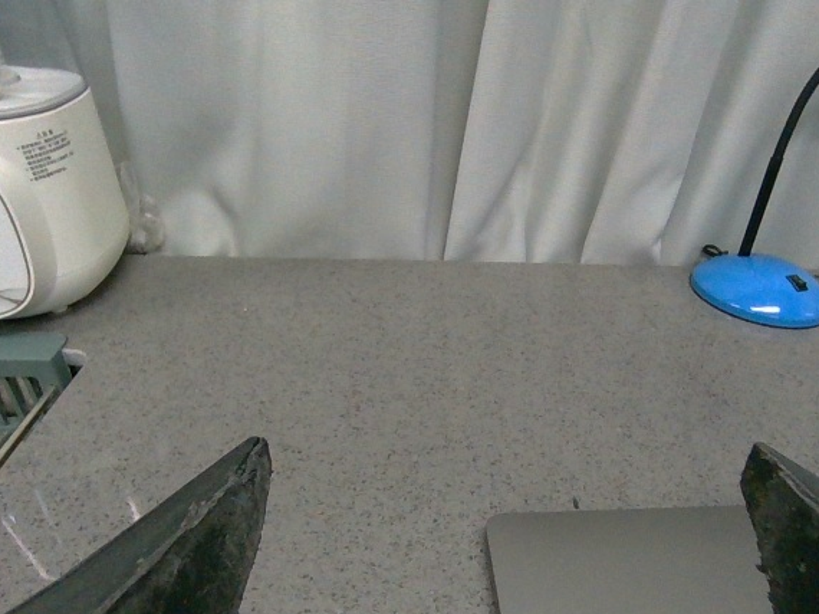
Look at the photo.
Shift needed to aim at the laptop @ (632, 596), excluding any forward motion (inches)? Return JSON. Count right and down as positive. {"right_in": 3.5, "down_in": 7.7}
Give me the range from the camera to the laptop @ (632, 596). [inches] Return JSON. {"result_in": 11.9}
